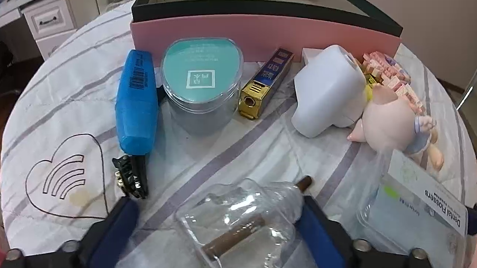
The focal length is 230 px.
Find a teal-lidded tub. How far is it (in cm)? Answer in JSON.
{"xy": [202, 70], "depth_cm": 13.1}
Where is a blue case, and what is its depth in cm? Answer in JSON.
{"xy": [136, 105], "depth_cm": 12.0}
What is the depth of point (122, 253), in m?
0.093
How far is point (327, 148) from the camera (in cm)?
13.5
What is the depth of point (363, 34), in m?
0.173
